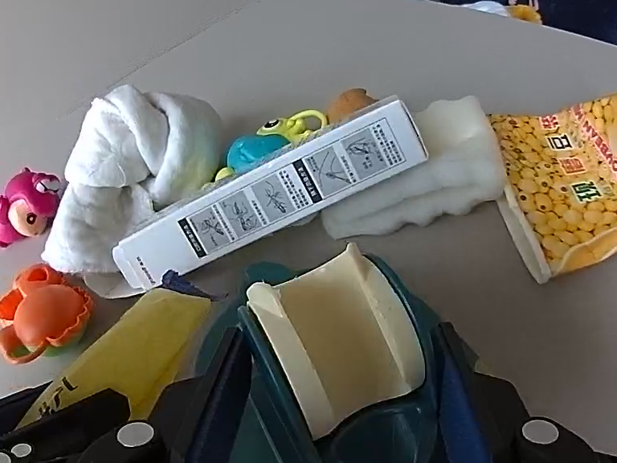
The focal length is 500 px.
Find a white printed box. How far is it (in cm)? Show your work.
Position in the image: (372, 145)
Edge pixels: (252, 166), (281, 227)
Apparent span = √((281 − 252)² + (227 − 166)²) = 68 px
Real span ≈ 2.7 cm
Depth = focal length × real span ÷ apparent span = 500 × 2.7 ÷ 68 = 19.9 cm
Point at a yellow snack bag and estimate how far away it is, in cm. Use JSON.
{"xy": [595, 178], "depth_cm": 19.7}
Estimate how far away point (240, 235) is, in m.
0.201
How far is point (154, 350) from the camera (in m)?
0.161
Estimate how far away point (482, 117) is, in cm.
20.7
